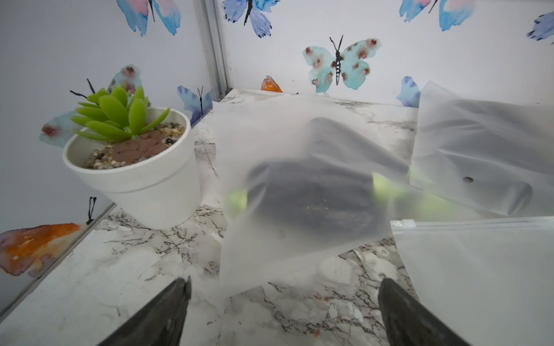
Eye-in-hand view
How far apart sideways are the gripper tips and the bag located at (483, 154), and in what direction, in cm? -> 23.5 right
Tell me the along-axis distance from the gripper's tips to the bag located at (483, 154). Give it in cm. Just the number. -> 14.7
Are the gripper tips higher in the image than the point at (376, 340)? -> yes
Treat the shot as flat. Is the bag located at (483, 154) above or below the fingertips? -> above
